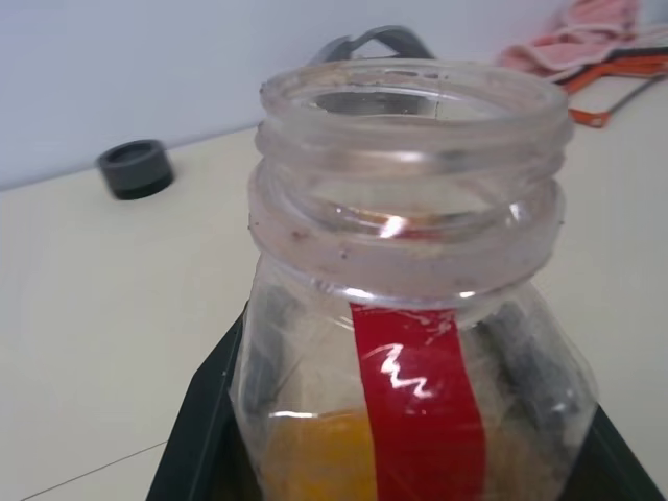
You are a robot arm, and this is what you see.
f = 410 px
Q: How far into the scene is the spot at pixel (100, 194), counting from the camera? Round it.
A: The camera is 42 cm from the spot at pixel (100, 194).
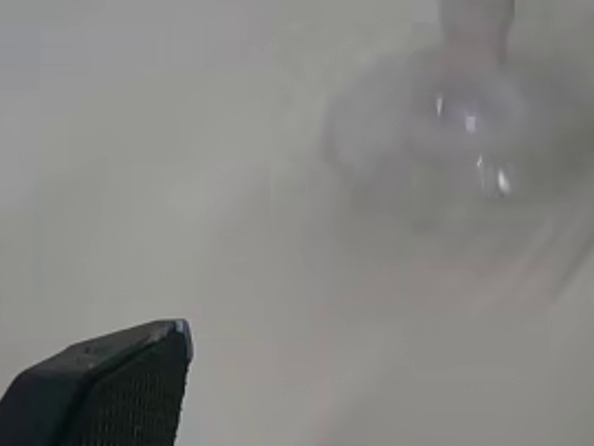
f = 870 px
Q: How far into the scene is the spot at pixel (359, 431), counting from the camera? Round it.
A: The camera is 19 cm from the spot at pixel (359, 431).
